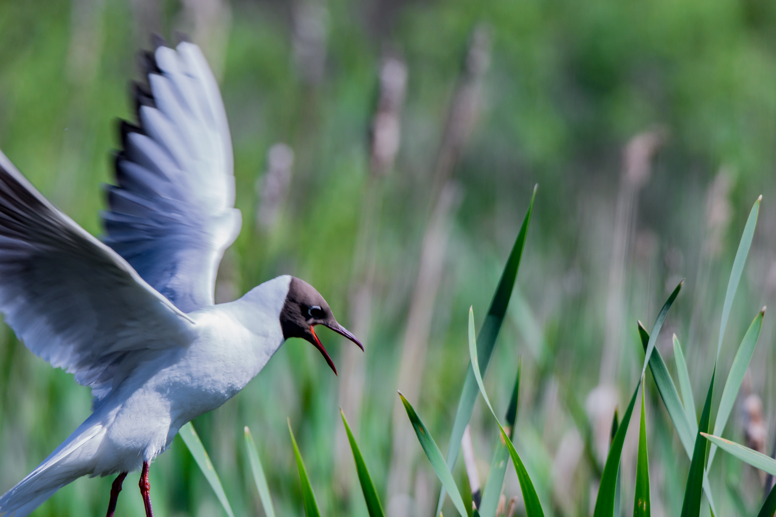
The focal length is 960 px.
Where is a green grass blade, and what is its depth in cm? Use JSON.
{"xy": [739, 268], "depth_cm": 83.1}
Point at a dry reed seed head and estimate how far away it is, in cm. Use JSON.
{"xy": [389, 114], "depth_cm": 145.0}
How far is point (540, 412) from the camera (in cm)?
143.0
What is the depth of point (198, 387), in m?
0.96
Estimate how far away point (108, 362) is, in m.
1.02
